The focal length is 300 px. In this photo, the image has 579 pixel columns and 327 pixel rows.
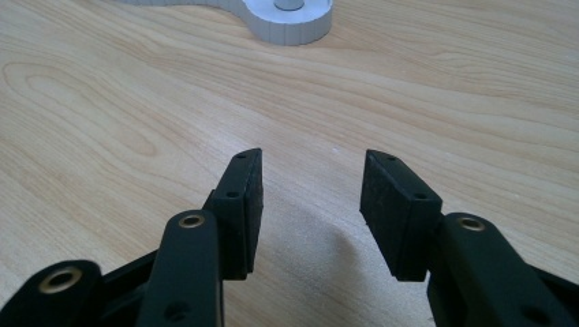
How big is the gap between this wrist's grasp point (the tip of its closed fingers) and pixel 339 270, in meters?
0.036

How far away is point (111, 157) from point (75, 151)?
0.061ft

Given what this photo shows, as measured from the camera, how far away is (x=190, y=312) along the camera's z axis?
0.046m

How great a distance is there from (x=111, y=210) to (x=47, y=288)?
80mm

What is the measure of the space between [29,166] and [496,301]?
0.179 meters

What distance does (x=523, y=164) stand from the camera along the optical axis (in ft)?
0.466

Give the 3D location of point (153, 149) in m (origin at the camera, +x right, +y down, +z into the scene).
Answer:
(-0.066, -0.007, 0.144)

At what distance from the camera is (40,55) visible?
0.185m

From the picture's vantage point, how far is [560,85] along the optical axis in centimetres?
17.5

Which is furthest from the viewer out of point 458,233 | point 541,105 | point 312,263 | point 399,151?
point 541,105

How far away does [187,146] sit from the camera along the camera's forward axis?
5.71 inches

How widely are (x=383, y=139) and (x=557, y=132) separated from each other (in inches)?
3.67

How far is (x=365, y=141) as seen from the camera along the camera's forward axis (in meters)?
0.149

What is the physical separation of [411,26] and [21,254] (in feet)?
0.821

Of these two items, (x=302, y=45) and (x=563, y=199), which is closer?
(x=563, y=199)

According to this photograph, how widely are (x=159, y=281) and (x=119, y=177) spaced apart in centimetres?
10.0

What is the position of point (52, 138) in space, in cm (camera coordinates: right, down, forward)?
(-11.8, -1.2, 14.7)

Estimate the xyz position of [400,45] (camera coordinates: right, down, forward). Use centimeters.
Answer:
(7.4, -7.8, 19.6)

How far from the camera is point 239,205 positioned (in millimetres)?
72

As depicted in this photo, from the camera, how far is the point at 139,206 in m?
0.126

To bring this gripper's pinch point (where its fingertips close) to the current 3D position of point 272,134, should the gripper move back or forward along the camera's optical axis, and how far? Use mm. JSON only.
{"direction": "forward", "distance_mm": 38}

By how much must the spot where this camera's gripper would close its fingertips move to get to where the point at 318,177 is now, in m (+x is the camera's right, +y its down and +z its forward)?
(0.005, 0.000, 0.024)

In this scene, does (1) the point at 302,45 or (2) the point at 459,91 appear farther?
(1) the point at 302,45

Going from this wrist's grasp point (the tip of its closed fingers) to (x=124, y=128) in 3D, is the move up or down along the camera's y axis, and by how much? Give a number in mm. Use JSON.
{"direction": "up", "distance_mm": 24}

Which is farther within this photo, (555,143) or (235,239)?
(555,143)

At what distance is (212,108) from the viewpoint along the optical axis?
16.0 centimetres

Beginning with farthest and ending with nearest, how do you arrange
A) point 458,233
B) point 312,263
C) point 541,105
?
1. point 541,105
2. point 312,263
3. point 458,233
